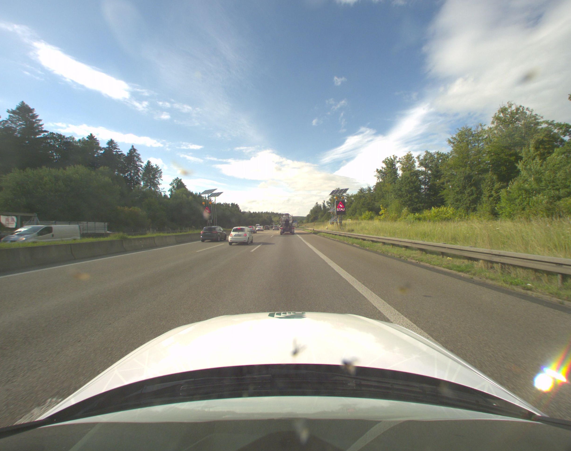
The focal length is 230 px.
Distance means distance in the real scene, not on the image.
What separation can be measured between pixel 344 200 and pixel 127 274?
29.7 meters

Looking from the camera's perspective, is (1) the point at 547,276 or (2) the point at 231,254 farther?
(2) the point at 231,254

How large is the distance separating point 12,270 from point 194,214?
71236mm

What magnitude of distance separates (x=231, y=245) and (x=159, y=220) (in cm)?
5005

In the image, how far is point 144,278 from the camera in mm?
6731

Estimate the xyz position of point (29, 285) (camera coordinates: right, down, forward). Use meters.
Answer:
(-6.92, 1.61, 6.08)

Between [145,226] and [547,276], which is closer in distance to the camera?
[547,276]

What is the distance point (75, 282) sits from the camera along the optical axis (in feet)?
21.3

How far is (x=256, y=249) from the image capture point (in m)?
14.6

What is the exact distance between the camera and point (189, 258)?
1121cm

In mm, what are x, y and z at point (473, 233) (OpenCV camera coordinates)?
(10632, 450, 12951)

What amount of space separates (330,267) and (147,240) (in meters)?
15.2

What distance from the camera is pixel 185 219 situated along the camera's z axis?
75878 mm

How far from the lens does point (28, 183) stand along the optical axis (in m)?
29.6

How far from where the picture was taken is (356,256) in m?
10.7

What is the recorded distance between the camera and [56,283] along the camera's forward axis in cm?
644

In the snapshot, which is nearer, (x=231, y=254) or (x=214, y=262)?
(x=214, y=262)

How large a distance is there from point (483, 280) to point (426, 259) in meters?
2.87

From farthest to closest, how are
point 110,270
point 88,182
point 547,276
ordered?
point 88,182, point 110,270, point 547,276

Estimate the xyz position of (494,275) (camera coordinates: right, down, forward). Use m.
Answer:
(5.41, 1.29, 5.94)

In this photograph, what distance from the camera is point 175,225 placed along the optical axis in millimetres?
66580

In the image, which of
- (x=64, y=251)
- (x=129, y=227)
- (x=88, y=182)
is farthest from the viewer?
(x=129, y=227)

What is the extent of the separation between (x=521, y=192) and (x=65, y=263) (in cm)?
5478
